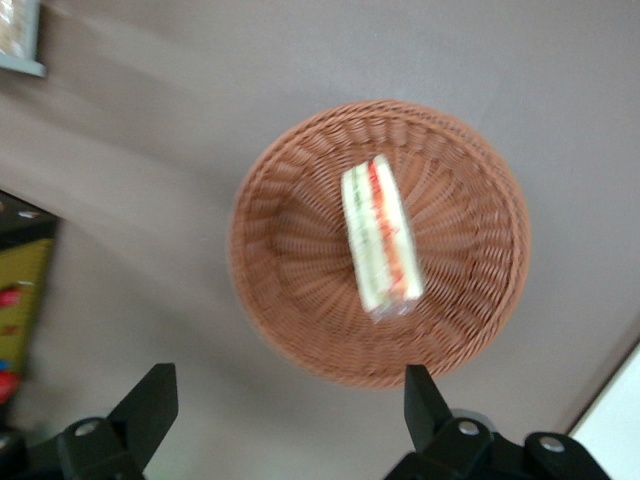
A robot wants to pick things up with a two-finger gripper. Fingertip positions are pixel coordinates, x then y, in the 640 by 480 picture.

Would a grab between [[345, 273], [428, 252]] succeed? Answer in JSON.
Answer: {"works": true}

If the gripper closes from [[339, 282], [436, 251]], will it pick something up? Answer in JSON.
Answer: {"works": true}

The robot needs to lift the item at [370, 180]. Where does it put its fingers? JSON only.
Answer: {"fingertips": [[341, 286], [429, 236]]}

